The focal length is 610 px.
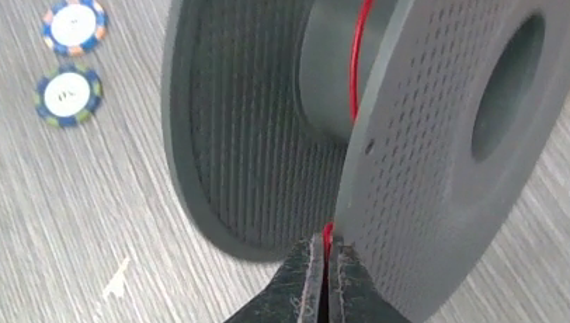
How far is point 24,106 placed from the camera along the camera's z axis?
373mm

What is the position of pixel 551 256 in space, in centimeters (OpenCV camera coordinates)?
(13.2, 4.7, 28.8)

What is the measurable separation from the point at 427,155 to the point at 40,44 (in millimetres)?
311

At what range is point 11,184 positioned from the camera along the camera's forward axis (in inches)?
13.95

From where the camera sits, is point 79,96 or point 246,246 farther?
point 79,96

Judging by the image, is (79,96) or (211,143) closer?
(211,143)

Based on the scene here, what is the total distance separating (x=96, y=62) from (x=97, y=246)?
0.114 metres

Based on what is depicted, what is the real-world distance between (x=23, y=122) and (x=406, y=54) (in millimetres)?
304

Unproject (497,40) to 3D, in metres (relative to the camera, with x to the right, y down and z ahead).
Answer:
(0.054, -0.031, 0.151)

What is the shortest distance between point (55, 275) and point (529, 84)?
0.258m

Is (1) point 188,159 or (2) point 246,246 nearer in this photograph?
(1) point 188,159

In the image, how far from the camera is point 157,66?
0.367 m

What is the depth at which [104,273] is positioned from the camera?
32.5 centimetres

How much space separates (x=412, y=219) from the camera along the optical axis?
153mm

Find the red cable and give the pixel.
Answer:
(355,59)

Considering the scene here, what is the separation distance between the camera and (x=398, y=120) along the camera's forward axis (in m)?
0.129

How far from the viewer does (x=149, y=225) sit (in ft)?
1.085

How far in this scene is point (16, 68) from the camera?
38.4 centimetres
